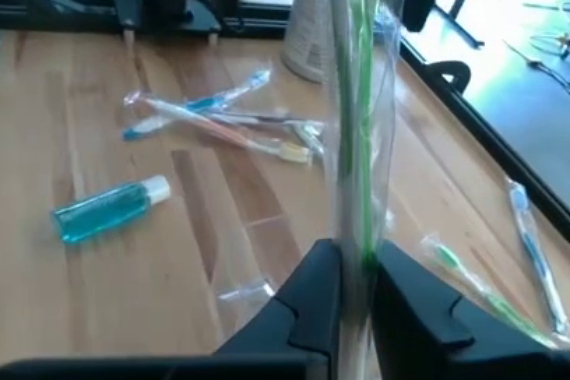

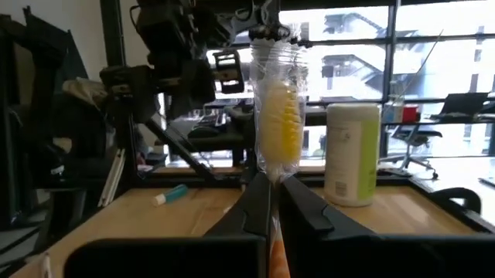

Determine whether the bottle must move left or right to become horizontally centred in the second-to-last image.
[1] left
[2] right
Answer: 2
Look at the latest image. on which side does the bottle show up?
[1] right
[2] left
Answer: 1
